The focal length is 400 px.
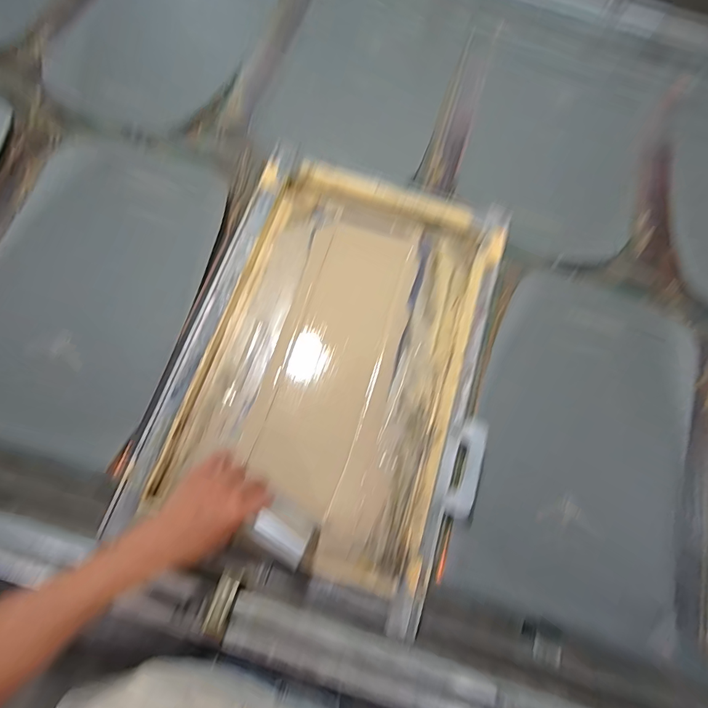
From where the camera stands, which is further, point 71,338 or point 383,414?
point 71,338

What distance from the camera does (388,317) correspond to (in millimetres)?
647

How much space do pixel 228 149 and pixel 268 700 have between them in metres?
0.85

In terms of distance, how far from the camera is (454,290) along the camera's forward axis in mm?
668

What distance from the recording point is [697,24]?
84.0cm

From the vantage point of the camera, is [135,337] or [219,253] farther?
[135,337]

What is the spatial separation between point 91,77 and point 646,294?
1104 mm

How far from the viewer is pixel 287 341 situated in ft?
2.06

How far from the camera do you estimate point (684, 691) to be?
0.53 metres

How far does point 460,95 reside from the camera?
80.2 centimetres

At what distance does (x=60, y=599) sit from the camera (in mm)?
339

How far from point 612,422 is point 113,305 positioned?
0.91 m

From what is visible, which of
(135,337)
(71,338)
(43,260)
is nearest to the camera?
(43,260)

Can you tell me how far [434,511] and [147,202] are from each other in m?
0.74

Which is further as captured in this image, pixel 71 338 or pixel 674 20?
pixel 674 20

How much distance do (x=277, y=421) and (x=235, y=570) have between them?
199mm

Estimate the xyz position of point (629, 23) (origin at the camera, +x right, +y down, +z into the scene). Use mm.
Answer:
(593, -712, 851)

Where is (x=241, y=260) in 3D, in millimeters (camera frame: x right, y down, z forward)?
(-179, -148, 628)

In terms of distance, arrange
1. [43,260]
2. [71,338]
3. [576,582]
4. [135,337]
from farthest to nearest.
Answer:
[135,337] → [71,338] → [43,260] → [576,582]

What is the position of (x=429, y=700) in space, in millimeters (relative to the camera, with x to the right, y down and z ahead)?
(91, 417, 476)

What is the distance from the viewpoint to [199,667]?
50.6 cm

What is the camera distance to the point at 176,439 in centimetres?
56.4

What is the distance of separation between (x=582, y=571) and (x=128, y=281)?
0.92 metres
